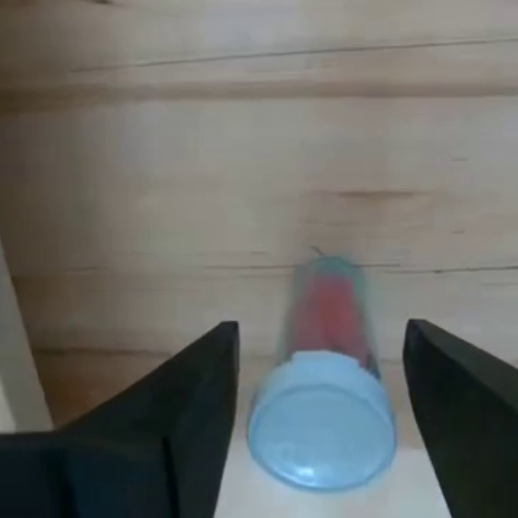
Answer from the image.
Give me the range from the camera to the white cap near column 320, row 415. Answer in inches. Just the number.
3.5
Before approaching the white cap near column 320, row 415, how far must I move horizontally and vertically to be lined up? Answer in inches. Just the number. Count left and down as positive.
[0.1, 0.1]
